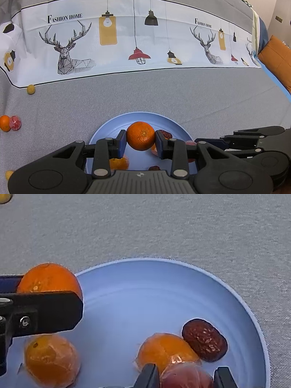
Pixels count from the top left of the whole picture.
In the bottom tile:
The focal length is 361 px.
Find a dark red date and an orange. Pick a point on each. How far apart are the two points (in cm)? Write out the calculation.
Dark red date: at (204, 339), depth ≈ 22.6 cm
Orange: at (49, 278), depth ≈ 16.8 cm
Offset across the image ≈ 8.7 cm
Depth offset = 22.6 - 16.8 = 5.8 cm
Distance = sqrt(offset across the image^2 + depth offset^2) = sqrt(8.7^2 + 5.8^2) = 10.5 cm
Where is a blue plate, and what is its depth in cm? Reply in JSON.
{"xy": [239, 304], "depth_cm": 23.2}
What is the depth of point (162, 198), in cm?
36.0
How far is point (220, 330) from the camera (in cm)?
24.2
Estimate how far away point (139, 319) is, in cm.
26.3
